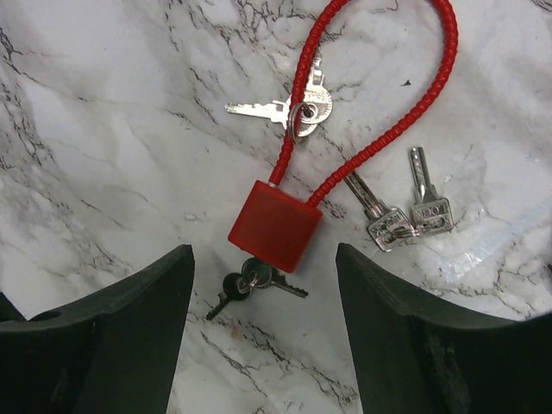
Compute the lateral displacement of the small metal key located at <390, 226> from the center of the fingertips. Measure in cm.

right: 5.9 centimeters

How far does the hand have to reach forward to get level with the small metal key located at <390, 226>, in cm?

1.4 centimeters

